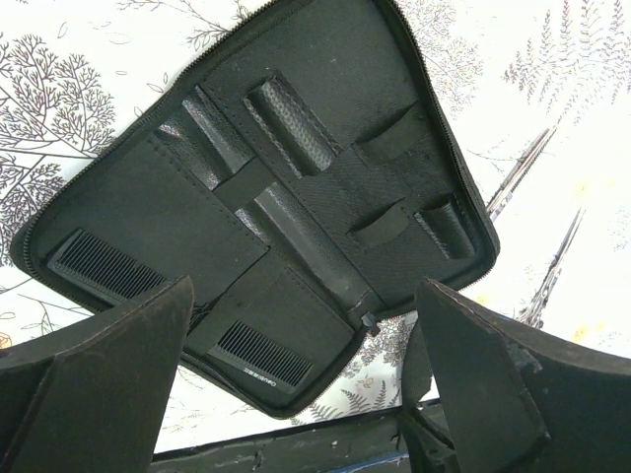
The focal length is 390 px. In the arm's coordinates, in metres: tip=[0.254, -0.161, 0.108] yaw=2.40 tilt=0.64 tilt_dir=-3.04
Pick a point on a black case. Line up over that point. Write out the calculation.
Black case: at (297, 177)
Spot straight below the gripper: (240, 219)
Offset right in the image: about 0.031 m
Offset up in the image: about 0.023 m
Image right, in the arm's axes = (cos(yaw), sin(yaw)) = (cos(2.40), sin(2.40)) = (-0.737, 0.675)
Image up, in the arm's axes = (-sin(yaw), cos(yaw)) = (-0.675, -0.737)
Move = offset right * image right + offset up * image up = 0.031 * (-0.737, 0.675) + 0.023 * (-0.675, -0.737) = (-0.038, 0.004) m
Goal = tip + move = (0.254, -0.161) + (-0.038, 0.004) = (0.216, -0.157) m
Distance to move = sqrt((-0.038)^2 + 0.004^2) = 0.038 m
Lined up before the move (within 0.02 m)? 0.038 >= 0.02, so no
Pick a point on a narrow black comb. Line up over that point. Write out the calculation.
Narrow black comb: at (86, 261)
Spot straight below the gripper: (240, 219)
Offset right in the image: about -0.080 m
Offset up in the image: about -0.011 m
Image right, in the arm's axes = (cos(yaw), sin(yaw)) = (cos(2.40), sin(2.40)) = (-0.737, 0.675)
Image up, in the arm's axes = (-sin(yaw), cos(yaw)) = (-0.675, -0.737)
Move = offset right * image right + offset up * image up = -0.080 * (-0.737, 0.675) + (-0.011) * (-0.675, -0.737) = (0.066, -0.046) m
Goal = tip + move = (0.254, -0.161) + (0.066, -0.046) = (0.320, -0.207) m
Distance to move = sqrt(0.066^2 + (-0.046)^2) = 0.080 m
Lined up before the move (within 0.02 m)? 0.080 >= 0.02, so no
